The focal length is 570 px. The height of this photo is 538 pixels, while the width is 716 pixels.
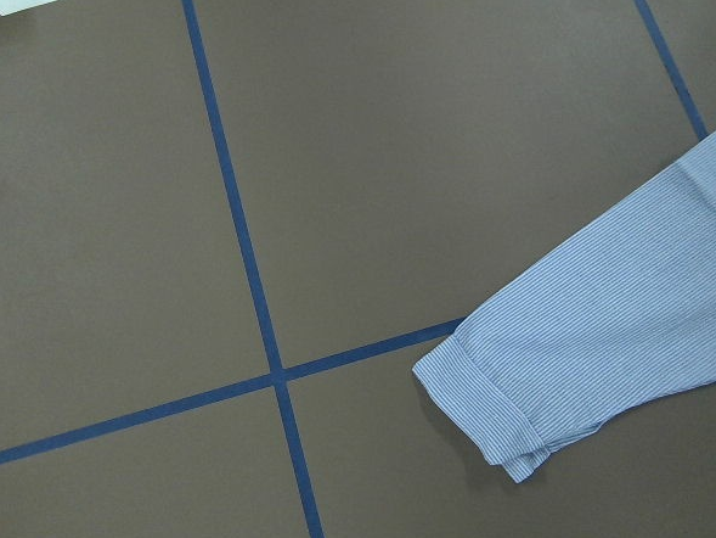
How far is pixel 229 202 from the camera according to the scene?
0.48m

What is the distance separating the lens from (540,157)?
48.1cm

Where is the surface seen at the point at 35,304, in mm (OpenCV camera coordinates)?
(-265, 30, 469)

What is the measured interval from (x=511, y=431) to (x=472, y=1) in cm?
37.9

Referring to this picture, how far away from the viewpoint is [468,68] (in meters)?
0.50

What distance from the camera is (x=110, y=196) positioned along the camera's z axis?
1.605ft

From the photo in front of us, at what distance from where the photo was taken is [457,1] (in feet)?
1.70

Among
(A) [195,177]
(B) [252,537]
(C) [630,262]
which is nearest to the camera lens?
(B) [252,537]

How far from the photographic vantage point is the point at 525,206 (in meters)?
0.47

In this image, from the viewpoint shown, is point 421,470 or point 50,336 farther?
point 50,336

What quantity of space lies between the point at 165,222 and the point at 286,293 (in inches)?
4.77

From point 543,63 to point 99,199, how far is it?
1.333 ft

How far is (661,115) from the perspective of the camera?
0.48 meters

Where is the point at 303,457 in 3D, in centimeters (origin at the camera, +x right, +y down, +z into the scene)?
(-4.2, 14.4, 43.3)

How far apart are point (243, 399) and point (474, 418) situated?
0.586ft

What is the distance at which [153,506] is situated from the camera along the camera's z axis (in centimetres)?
42.9

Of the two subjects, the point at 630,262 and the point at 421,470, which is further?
the point at 630,262

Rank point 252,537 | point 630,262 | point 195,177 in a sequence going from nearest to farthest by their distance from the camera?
point 252,537, point 630,262, point 195,177

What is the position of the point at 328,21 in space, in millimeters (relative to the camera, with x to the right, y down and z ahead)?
(-27, -227, 520)

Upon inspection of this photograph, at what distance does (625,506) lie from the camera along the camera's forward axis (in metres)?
0.41

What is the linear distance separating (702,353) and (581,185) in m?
0.16

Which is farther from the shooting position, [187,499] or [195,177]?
[195,177]

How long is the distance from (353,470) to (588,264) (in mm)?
249
